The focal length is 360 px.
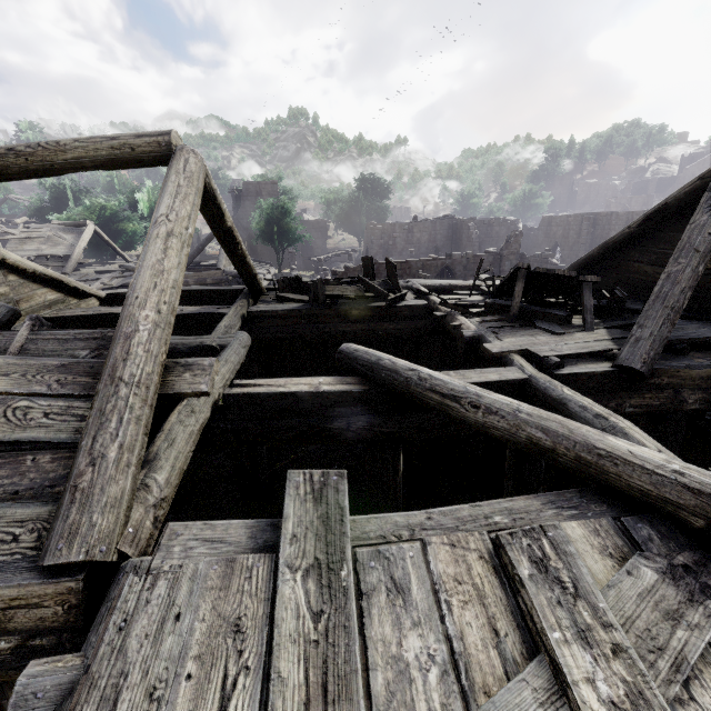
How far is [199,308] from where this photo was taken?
335 inches

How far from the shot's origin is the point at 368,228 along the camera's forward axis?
43.1 metres

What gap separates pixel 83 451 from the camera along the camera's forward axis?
2652 millimetres

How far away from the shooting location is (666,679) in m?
1.87

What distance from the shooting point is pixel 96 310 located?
26.6 ft

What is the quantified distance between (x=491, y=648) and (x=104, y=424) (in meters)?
3.04

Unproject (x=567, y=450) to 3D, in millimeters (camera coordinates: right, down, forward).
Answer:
(1835, 823, 3082)

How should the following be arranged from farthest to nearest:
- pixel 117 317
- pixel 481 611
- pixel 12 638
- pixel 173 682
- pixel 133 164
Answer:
pixel 117 317
pixel 133 164
pixel 12 638
pixel 481 611
pixel 173 682

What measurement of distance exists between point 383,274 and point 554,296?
14567 millimetres

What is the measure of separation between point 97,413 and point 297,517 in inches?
70.4

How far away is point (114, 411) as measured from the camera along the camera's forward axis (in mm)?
2838

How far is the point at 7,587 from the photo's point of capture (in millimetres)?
2281

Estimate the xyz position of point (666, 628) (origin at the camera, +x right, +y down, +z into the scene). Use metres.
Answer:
(1.80, 1.59, 2.07)

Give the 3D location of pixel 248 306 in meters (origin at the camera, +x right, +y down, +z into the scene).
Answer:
(-2.74, -1.26, 9.07)

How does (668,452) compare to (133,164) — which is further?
(133,164)

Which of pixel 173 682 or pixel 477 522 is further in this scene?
pixel 477 522

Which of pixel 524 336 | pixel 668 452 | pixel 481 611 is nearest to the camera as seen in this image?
pixel 481 611

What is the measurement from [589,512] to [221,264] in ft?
78.4

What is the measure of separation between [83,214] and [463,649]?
128 feet

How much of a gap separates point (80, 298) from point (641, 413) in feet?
41.3

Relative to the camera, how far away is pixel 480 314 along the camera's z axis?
7617mm

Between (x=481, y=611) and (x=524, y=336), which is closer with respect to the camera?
(x=481, y=611)

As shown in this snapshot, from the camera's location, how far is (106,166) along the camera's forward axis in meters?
5.05
